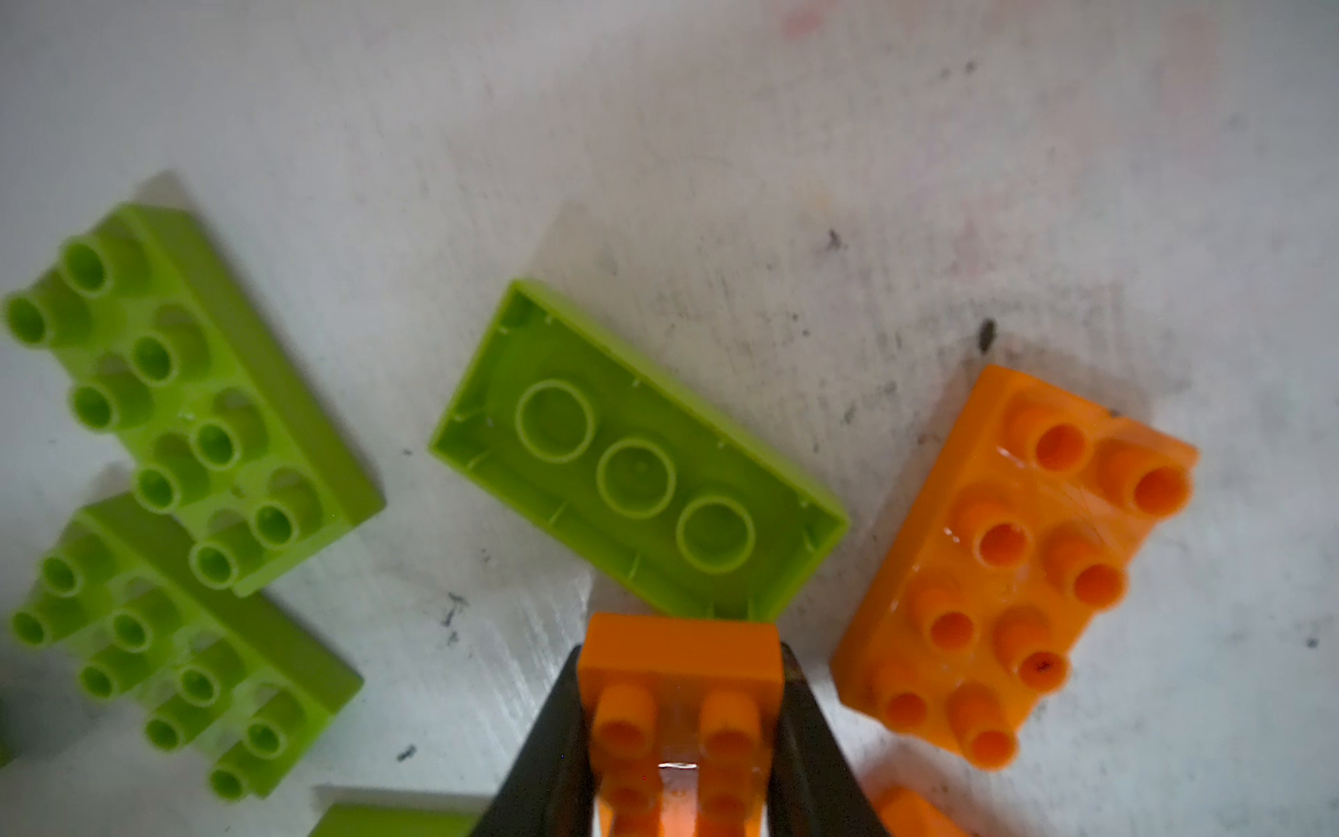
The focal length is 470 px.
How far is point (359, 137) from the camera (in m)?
0.086
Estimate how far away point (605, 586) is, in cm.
9.9
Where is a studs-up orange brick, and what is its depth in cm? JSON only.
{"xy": [1053, 483], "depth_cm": 7.6}
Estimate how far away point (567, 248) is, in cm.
8.7
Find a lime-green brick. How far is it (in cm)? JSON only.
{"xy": [574, 428], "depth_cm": 8.3}
